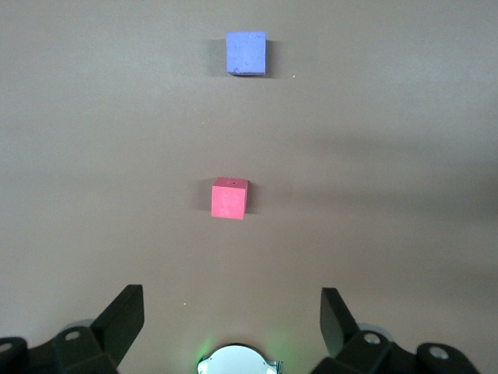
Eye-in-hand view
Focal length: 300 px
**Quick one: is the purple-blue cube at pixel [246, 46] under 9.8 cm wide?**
yep

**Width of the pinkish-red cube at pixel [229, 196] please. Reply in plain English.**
That'd be about 6.1 cm.

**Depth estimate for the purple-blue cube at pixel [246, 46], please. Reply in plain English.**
46.6 cm.

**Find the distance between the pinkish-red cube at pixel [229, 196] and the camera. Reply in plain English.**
It's 53.9 cm away.

